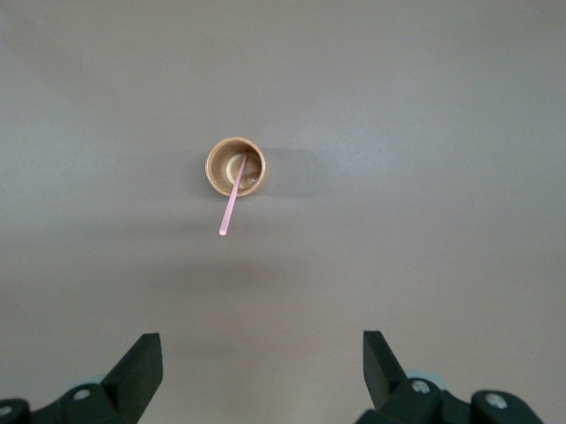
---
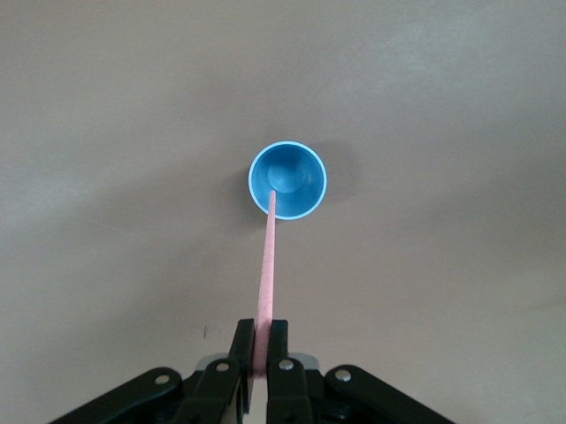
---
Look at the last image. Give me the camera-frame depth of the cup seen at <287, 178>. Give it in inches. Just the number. 17.1
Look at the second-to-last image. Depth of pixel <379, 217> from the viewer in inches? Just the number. 23.2
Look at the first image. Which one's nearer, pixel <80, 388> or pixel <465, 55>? pixel <80, 388>
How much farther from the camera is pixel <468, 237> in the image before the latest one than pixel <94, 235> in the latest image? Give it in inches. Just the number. 4.9
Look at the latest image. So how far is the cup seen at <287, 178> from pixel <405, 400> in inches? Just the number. 13.9
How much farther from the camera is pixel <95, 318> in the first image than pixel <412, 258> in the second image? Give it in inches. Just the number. 6.1
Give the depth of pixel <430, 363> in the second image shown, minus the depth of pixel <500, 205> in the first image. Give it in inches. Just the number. -3.2
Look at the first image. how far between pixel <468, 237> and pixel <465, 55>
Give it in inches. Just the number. 11.9
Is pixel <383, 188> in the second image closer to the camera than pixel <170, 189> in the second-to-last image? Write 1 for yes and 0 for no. 1
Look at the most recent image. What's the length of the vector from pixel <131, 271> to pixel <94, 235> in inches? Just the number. 2.7
